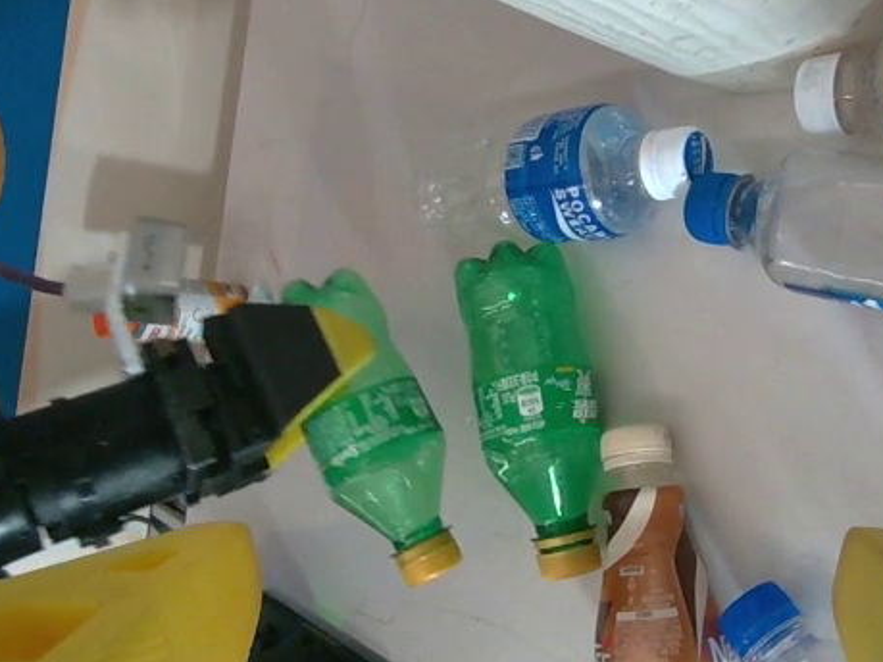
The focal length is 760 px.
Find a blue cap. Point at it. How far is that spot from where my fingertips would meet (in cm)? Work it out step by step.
Where the fingertips would meet: at (547, 562), depth ≈ 9.4 cm
Blue cap: at (764, 609), depth ≈ 29.0 cm
Forward = object depth − fingertip depth = 29.0 − 9.4 = 19.6 cm
Right of the fingertips ≈ 8.6 cm
Down from the fingertips ≈ 8.8 cm
Total distance = √(forward² + right² + down²) = √(19.6² + 8.6² + 8.8²) = 23.1 cm
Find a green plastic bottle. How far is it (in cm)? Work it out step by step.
Location: (376, 437)
Edge pixels: (312, 455), (425, 401)
Size in pixels = √((425 − 312)² + (455 − 401)²) = 125 px
Real size ≈ 5.8 cm
Distance = focal length × real size / size in pixels = 760 × 5.8 / 125 = 35.3 cm
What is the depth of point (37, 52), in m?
0.643
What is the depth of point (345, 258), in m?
0.557
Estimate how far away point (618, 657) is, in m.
0.301
